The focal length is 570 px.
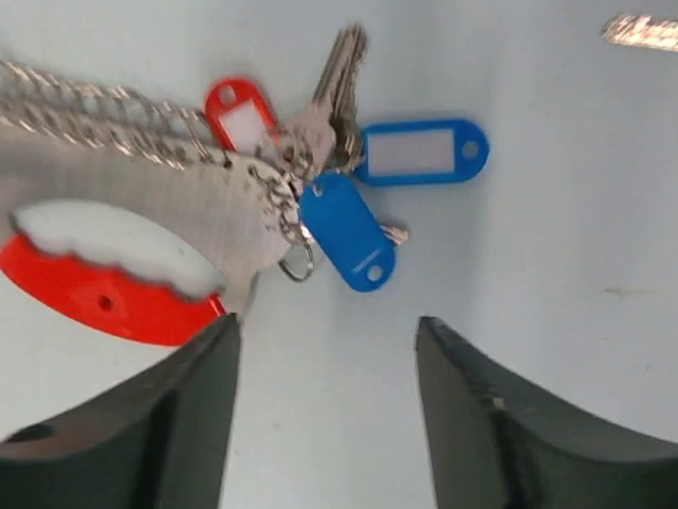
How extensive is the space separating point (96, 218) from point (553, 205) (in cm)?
18.3

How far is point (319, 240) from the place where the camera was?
0.668ft

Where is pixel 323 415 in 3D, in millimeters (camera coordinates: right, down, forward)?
(-6, 67, 235)

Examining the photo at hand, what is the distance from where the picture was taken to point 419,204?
209 mm

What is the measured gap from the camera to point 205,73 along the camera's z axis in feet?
0.712

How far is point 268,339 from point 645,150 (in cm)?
15.4

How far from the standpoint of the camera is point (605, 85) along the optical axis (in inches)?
7.37

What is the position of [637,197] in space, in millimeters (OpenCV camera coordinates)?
(101, -19, 192)

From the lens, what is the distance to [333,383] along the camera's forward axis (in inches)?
9.09

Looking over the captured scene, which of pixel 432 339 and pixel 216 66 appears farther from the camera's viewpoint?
pixel 216 66

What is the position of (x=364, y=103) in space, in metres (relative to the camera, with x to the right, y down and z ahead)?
(0.009, -0.054, 0.206)

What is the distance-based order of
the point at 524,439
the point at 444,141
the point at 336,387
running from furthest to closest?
the point at 336,387
the point at 444,141
the point at 524,439

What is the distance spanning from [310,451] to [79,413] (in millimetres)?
168

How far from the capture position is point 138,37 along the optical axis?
0.723ft

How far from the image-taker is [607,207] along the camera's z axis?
0.638 ft

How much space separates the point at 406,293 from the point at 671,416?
0.343ft

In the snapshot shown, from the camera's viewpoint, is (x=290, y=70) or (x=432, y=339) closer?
(x=432, y=339)

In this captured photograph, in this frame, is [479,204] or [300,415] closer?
[479,204]

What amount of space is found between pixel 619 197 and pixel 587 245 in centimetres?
1.9

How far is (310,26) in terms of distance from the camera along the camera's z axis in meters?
0.205

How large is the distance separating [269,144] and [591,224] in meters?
0.119

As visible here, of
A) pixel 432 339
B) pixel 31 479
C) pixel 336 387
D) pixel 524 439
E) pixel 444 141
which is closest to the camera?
pixel 31 479

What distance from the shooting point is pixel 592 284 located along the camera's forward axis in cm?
20.1
